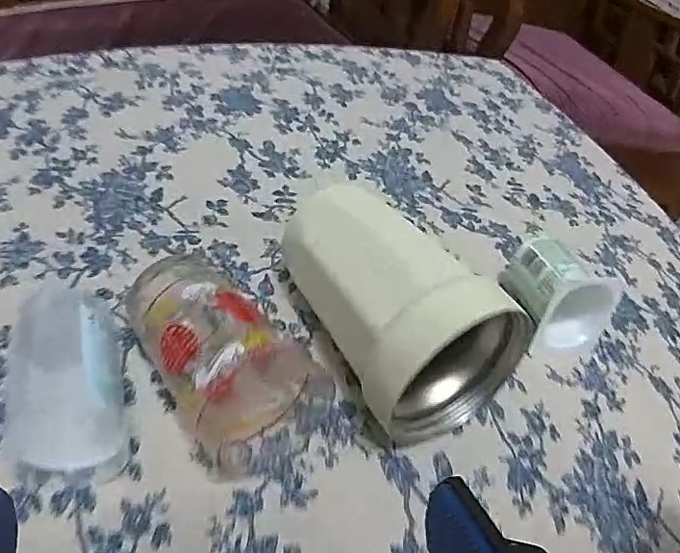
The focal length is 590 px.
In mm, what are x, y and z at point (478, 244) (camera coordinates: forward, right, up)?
(456, 109, 26)

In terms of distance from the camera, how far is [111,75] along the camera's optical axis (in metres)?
0.55

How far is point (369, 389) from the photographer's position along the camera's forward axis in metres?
0.28

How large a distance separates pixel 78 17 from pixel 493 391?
3.317ft

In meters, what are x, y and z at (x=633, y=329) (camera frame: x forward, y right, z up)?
(0.427, 0.235, -0.036)

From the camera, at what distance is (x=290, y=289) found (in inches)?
14.72

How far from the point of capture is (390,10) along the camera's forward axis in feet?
3.02

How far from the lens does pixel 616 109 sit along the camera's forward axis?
3.479 ft

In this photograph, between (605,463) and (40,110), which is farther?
(40,110)

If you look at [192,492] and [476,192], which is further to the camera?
[476,192]

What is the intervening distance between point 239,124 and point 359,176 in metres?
0.12

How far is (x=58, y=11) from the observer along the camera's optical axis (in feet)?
3.19

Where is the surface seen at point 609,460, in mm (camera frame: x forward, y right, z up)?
(330, 172, -108)

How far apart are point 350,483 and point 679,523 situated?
22.0 centimetres

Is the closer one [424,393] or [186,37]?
[424,393]

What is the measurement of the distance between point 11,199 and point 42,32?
2.281 ft

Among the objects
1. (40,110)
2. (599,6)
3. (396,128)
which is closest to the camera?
(40,110)

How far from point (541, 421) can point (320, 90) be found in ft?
1.33

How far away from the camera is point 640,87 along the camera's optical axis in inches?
52.42

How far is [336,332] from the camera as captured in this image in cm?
30.6

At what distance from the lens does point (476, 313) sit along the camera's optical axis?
0.848ft

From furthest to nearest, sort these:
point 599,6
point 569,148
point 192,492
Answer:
1. point 599,6
2. point 569,148
3. point 192,492

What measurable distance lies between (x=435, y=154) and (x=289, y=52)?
23.8 cm
